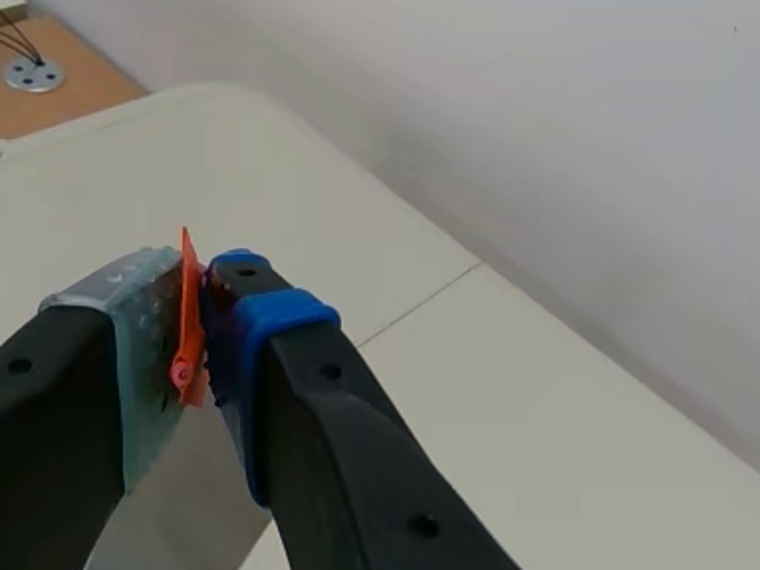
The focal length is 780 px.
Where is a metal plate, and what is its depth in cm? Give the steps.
Pixel: (26, 76)
Endpoints: (5, 71), (62, 79)
Size in pixels = √((62 - 5)² + (79 - 71)²) = 58 px
Real size ≈ 7.0 cm
Depth = focal length × real size / size in pixels = 780 × 7.0 / 58 = 94.1 cm
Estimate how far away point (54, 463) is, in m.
0.088
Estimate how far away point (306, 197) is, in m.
0.554
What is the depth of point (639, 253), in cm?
60.3
